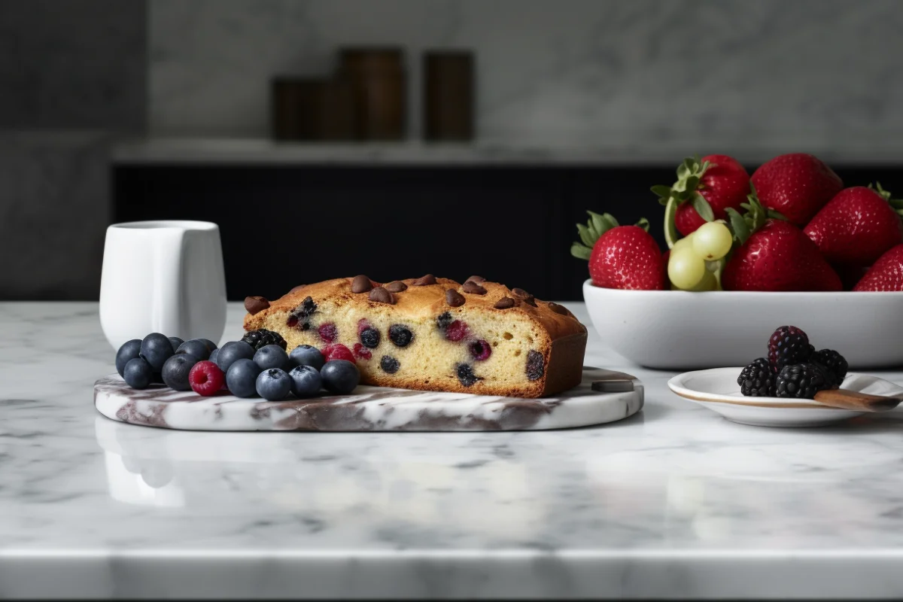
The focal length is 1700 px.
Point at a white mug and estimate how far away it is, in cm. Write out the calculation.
Location: (162, 281)
Endpoints: (100, 292), (223, 272)
Span in pixels = sqrt((223 - 100)^2 + (292 - 272)^2) = 125 px
True span: about 8.0 cm
Distance from the camera = focal length * true span / span in pixels = 1700 * 8.0 / 125 = 108.8 cm
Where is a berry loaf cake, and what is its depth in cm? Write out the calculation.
Location: (434, 334)
Endpoints: (244, 304), (581, 353)
Span in pixels = sqrt((581 - 244)^2 + (353 - 304)^2) = 341 px
True span: about 20.5 cm
Distance from the camera = focal length * true span / span in pixels = 1700 * 20.5 / 341 = 102.2 cm
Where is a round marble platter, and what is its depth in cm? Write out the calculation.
Location: (374, 407)
Endpoints: (98, 407), (640, 407)
Span in pixels = 640 - 98 = 542 px
True span: about 30.5 cm
Distance from the camera = focal length * true span / span in pixels = 1700 * 30.5 / 542 = 95.7 cm
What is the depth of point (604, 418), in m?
0.97
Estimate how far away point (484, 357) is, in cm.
101.2
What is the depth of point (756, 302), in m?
1.11
